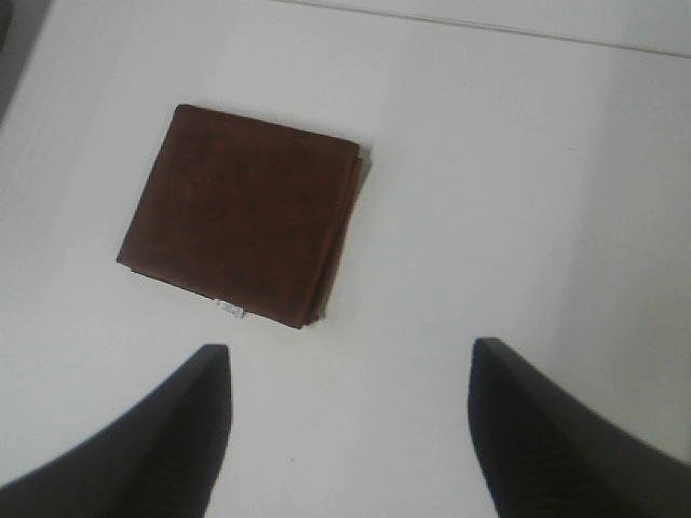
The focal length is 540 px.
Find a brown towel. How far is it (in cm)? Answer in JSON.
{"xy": [239, 223], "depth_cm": 42.1}
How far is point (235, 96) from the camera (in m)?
0.467
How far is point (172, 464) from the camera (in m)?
0.083
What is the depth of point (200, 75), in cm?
48.0
